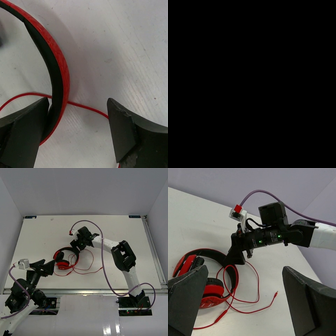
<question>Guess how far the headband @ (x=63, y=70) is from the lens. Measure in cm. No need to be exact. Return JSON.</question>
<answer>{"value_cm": 13}</answer>
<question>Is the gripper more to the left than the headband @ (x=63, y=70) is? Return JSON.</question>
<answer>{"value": false}</answer>
